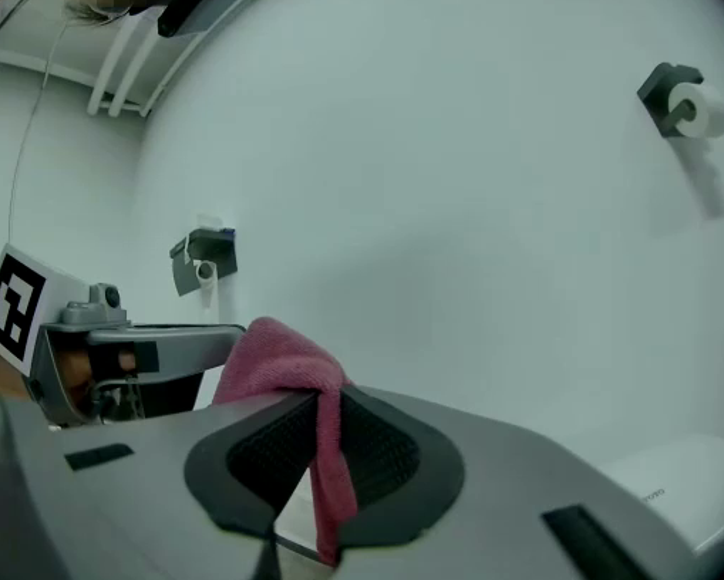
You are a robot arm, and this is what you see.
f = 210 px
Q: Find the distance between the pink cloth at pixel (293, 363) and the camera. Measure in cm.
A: 10.0 cm
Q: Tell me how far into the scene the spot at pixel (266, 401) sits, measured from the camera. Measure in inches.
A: 3.3 in
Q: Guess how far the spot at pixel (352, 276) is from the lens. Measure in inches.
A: 14.1 in
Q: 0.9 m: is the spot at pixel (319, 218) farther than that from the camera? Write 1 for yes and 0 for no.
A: 0
